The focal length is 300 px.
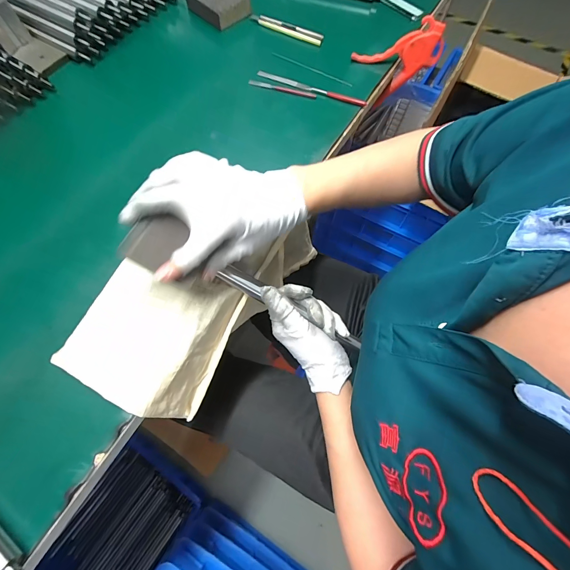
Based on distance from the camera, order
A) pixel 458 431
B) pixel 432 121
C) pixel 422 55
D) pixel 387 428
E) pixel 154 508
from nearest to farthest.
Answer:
pixel 458 431
pixel 387 428
pixel 422 55
pixel 432 121
pixel 154 508

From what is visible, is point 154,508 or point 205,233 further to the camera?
point 154,508

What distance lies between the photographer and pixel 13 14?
1.483ft

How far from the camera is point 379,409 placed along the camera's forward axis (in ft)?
0.768

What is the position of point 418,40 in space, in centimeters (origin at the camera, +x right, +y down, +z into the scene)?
(19.3, -35.7, 44.1)

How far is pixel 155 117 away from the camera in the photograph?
477 mm

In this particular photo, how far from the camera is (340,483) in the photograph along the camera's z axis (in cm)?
30.3

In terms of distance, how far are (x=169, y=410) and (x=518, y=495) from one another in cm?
27.5

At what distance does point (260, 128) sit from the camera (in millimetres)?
452

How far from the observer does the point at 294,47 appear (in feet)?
1.628

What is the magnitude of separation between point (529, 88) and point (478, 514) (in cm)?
90.8

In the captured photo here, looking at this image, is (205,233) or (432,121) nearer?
(205,233)

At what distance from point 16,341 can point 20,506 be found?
6.10 inches

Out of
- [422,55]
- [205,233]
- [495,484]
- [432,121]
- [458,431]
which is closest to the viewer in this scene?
[495,484]

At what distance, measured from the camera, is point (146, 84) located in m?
0.503

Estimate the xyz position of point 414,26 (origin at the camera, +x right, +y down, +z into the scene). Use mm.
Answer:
(221, -444, 518)

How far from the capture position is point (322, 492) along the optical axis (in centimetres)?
40.2

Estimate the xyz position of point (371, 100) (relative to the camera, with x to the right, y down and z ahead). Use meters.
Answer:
(0.130, -0.279, 0.457)

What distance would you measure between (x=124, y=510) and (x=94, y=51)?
1.027 metres

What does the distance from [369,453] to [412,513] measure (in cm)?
4.8

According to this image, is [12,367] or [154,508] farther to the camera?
[154,508]

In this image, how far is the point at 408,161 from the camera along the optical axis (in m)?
0.332

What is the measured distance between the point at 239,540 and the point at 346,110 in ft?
2.961
